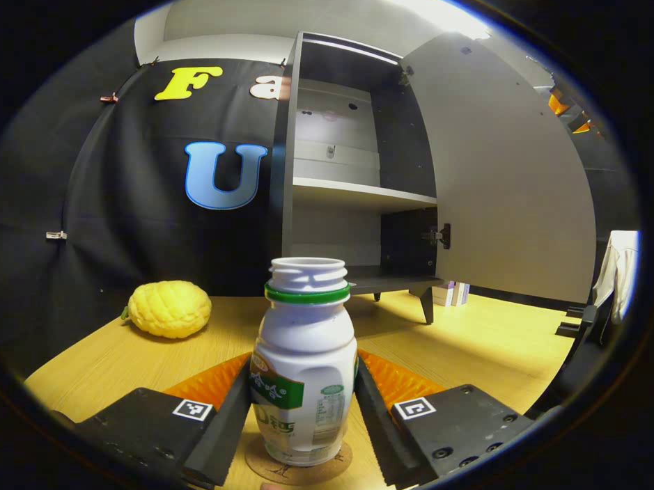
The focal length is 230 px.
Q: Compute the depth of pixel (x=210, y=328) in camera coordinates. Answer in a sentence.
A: The range from the camera to pixel (x=210, y=328) is 419 millimeters.
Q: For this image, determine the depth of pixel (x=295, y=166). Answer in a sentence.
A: The estimated depth of pixel (x=295, y=166) from the camera is 649 millimeters.
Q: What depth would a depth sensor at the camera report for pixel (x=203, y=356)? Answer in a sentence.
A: Pixel (x=203, y=356) is at a depth of 295 millimeters.
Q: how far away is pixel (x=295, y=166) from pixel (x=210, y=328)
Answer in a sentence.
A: The actual distance between pixel (x=210, y=328) and pixel (x=295, y=166) is close to 570 millimeters.
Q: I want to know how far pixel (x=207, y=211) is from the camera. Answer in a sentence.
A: Looking through the camera, pixel (x=207, y=211) is about 705 millimeters away.
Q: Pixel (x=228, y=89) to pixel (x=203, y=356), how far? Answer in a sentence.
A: The actual distance between pixel (x=228, y=89) and pixel (x=203, y=356) is close to 1150 millimeters.
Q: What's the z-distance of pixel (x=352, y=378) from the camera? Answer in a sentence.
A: Relative to the camera, pixel (x=352, y=378) sits at a depth of 96 millimeters.
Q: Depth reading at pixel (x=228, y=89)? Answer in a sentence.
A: The z-distance from the camera to pixel (x=228, y=89) is 712 millimeters.
